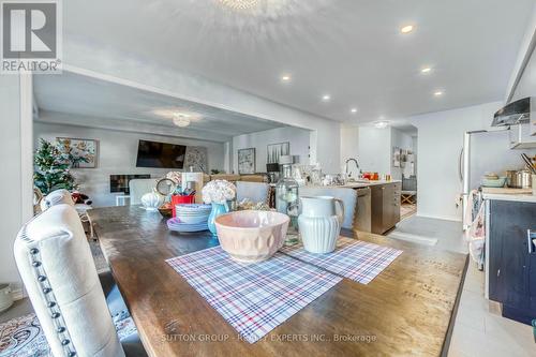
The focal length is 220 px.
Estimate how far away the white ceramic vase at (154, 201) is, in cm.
183.6
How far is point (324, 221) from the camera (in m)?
0.820
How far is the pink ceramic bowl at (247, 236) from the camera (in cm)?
72.5
